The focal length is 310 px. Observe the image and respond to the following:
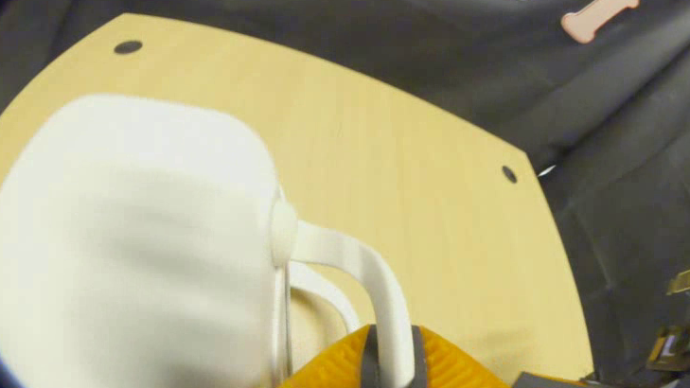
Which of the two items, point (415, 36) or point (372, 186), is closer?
point (372, 186)

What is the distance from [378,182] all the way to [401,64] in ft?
1.583

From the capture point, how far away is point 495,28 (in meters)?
0.642

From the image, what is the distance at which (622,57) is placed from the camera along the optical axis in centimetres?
57.2

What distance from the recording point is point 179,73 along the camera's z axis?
17.97 inches

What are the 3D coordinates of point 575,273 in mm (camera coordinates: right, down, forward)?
(770, 314, 778)

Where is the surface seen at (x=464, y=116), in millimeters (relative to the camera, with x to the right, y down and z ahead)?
(370, -281, 874)

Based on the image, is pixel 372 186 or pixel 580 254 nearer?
pixel 372 186

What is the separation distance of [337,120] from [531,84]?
0.647m

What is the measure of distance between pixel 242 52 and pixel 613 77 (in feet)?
3.636

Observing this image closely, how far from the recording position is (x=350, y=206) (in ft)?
1.509

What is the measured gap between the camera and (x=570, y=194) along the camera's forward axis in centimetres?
83.5

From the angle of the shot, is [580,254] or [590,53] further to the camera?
[580,254]

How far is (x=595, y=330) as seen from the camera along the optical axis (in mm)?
736

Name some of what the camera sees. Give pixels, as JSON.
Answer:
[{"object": "lid handle", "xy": [369, 286]}]

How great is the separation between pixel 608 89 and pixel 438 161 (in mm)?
744

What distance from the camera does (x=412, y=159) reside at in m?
0.586

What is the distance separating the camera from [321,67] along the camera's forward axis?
62.6 centimetres
